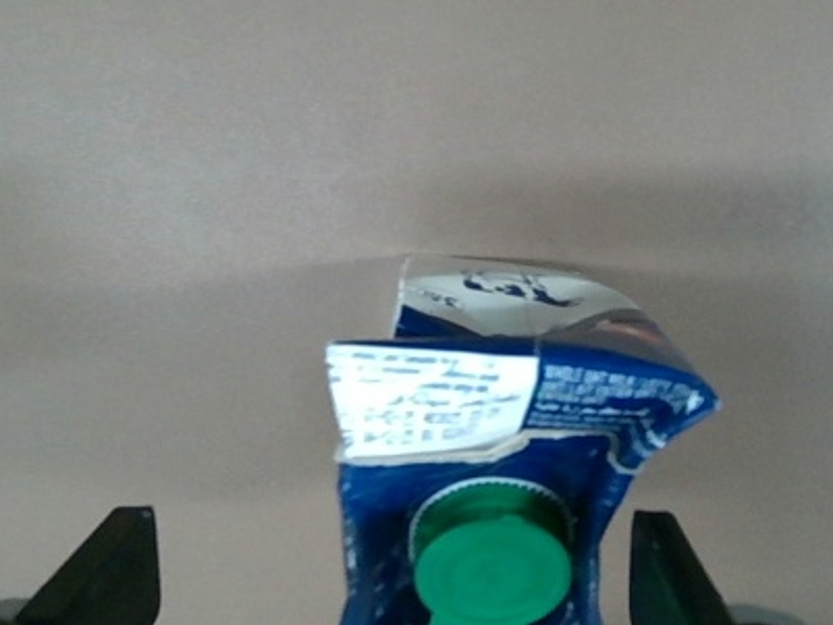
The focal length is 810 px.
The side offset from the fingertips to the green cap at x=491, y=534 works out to 0.7 inches right.
